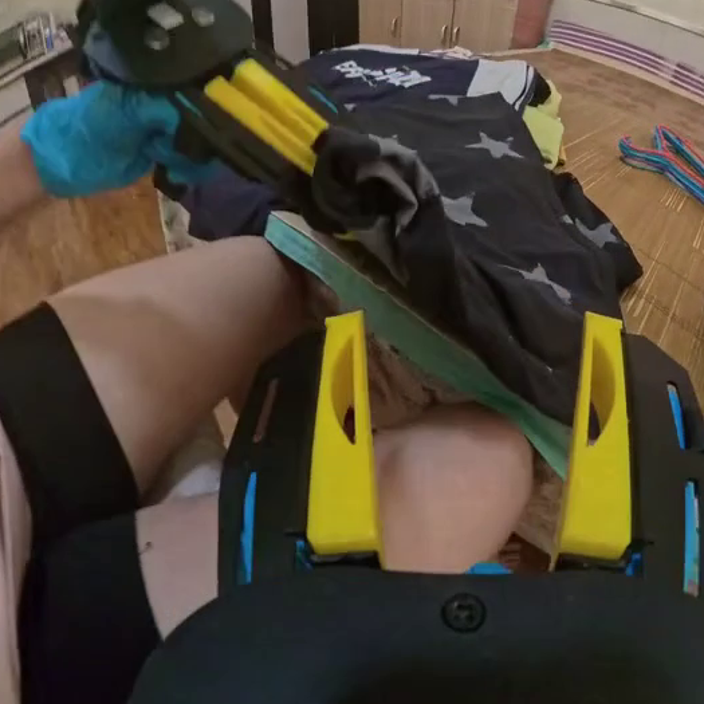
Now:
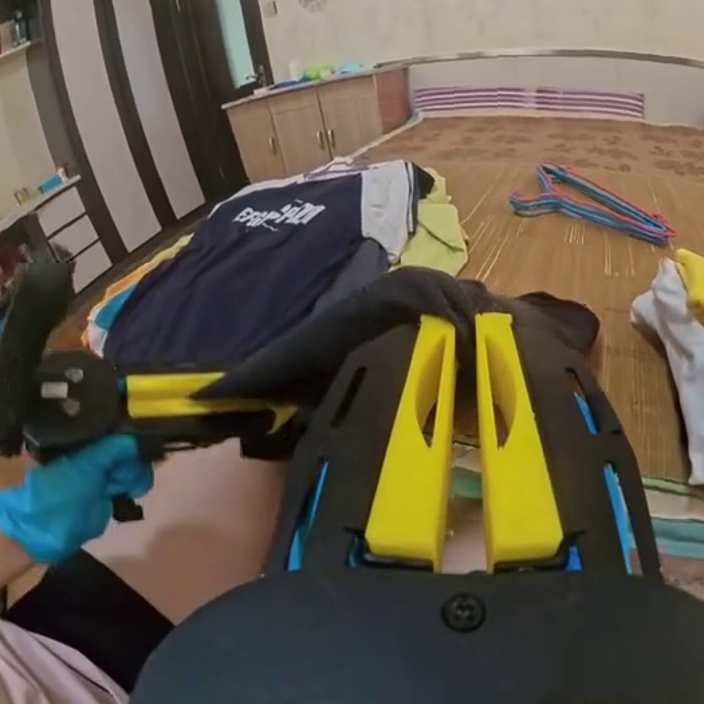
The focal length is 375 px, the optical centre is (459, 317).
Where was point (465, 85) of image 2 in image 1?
[607, 32]
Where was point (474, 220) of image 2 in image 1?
[576, 148]
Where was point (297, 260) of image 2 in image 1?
[385, 113]
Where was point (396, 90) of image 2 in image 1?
[535, 13]
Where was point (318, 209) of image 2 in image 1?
[423, 79]
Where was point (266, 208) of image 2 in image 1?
[370, 66]
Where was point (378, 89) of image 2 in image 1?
[519, 5]
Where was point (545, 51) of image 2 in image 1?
[698, 30]
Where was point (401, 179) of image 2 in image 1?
[518, 79]
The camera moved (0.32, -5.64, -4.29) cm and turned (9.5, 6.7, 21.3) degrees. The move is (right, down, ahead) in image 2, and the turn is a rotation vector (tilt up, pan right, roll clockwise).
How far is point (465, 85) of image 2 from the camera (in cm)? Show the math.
Same point in image 1: (607, 32)
Lens distortion: too large to triangulate
Depth by eye ≈ 183.0 cm
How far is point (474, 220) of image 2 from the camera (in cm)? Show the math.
Same point in image 1: (576, 148)
Lens distortion: too large to triangulate
Depth by eye ≈ 79.4 cm
